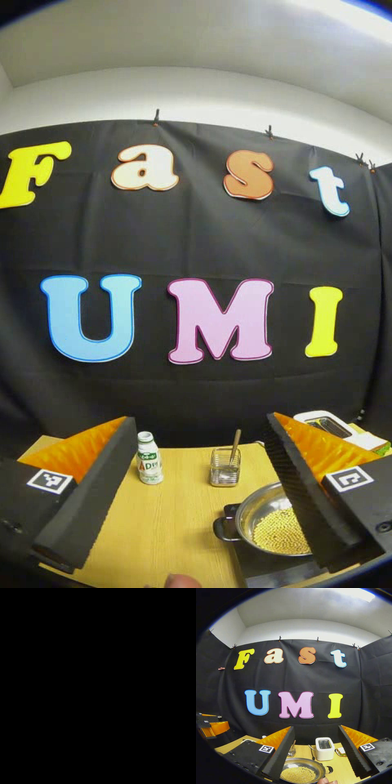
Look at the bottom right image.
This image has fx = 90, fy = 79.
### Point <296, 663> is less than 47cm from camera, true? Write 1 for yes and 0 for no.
0

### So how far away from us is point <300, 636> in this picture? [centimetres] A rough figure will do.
126cm

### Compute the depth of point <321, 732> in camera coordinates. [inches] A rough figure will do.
32in

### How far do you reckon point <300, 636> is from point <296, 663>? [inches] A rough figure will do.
28in

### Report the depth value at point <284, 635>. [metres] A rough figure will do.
1.24m

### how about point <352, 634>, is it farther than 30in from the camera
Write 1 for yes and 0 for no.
1

